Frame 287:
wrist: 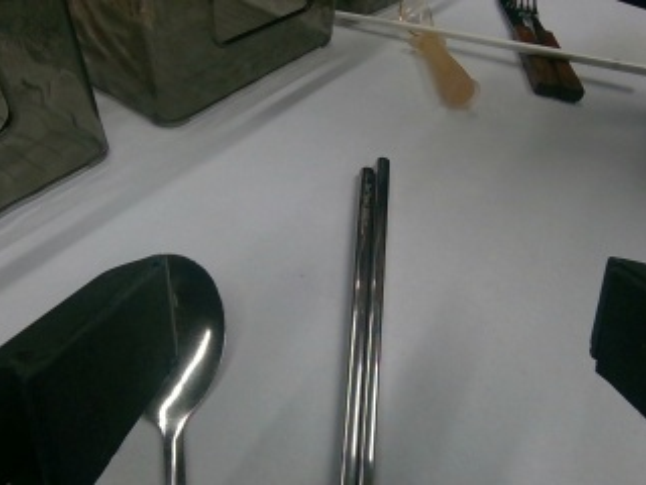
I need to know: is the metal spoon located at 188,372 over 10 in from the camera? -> no
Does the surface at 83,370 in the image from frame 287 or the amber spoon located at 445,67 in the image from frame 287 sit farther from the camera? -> the amber spoon located at 445,67 in the image from frame 287
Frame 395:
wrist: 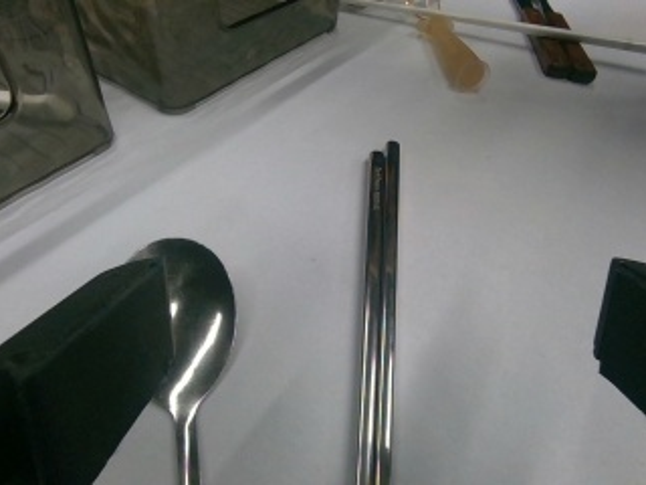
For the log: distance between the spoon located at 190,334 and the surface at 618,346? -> 4.3 in
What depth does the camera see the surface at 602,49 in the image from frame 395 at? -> 13.1 in
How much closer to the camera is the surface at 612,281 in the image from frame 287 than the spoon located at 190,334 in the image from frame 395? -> 2.3 in
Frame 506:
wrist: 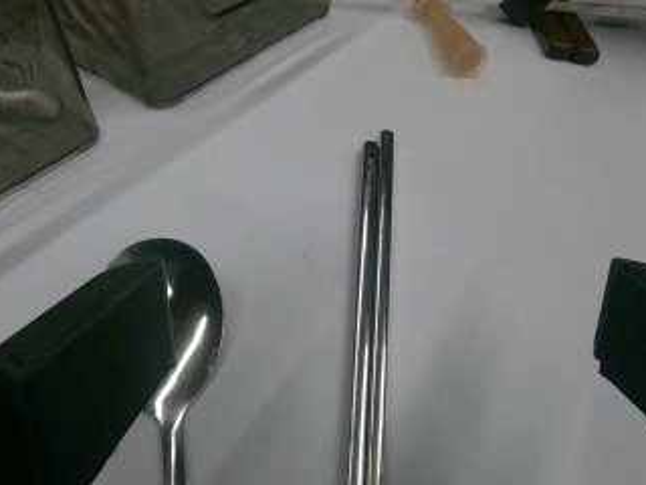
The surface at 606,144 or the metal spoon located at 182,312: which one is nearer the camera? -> the metal spoon located at 182,312
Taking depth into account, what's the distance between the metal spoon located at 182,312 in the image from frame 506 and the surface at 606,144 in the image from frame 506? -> 9.0 in
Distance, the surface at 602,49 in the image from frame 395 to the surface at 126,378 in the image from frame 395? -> 15.8 in
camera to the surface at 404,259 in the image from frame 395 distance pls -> 6.9 in
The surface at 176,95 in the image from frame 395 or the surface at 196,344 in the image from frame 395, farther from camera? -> the surface at 176,95 in the image from frame 395
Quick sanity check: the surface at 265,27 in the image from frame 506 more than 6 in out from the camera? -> yes
